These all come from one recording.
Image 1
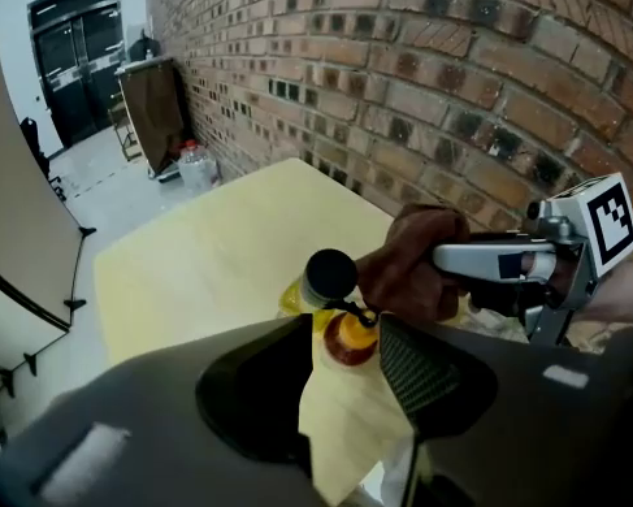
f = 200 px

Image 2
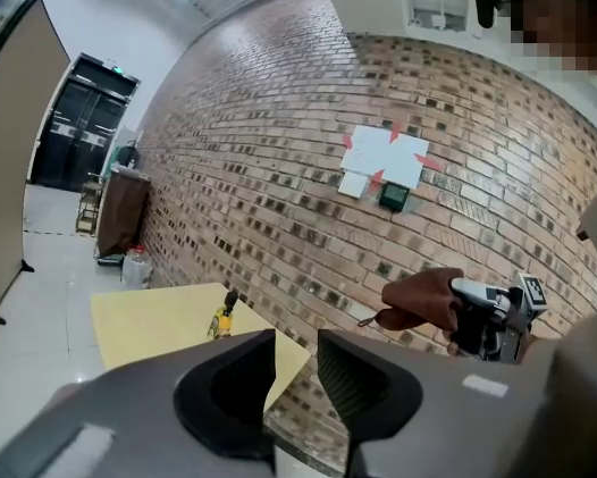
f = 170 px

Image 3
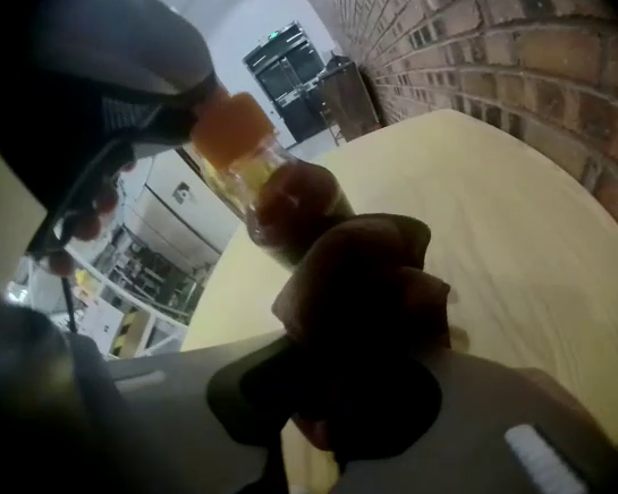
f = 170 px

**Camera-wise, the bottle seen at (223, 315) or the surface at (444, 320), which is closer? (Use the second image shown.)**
The surface at (444, 320).

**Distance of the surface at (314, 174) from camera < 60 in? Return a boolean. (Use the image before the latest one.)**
True

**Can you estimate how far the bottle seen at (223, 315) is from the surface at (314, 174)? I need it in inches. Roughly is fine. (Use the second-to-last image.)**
25 in.

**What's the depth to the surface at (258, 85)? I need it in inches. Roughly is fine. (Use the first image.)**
20 in.

